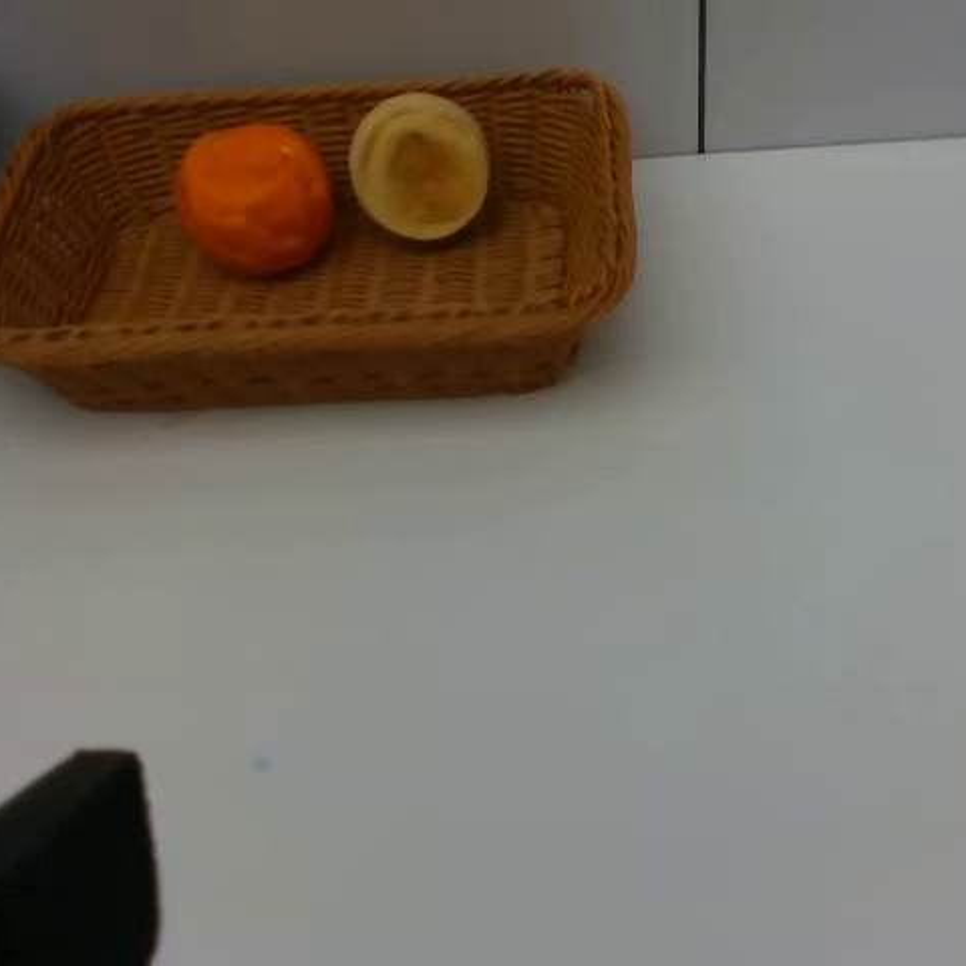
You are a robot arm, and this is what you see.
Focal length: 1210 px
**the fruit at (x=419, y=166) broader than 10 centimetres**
No.

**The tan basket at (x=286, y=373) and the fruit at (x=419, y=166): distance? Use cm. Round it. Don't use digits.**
Twelve centimetres.

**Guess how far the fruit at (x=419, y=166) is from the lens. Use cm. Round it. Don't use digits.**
Fifty-six centimetres.

